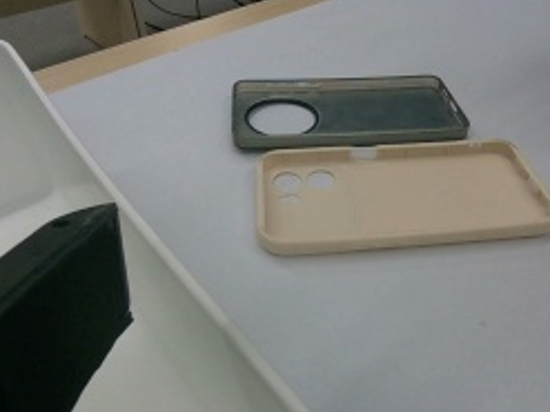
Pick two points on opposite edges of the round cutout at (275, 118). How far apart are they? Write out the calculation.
True size ≈ 5.0 cm
Opposite edges: (248, 118), (315, 118)
Size in the image = 315 - 248 = 67 px
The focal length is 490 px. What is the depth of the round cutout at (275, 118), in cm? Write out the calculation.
Depth = focal length · true size / size in the image = 490 · 5.0 / 67 = 36.6 cm
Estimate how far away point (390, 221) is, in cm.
27.6
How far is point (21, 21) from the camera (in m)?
2.22
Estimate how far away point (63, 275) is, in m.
0.07
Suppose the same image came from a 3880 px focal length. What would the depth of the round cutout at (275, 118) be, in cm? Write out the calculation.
Depth = focal length · true size / size in the image = 3880 · 5.0 / 67 = 289.6 cm
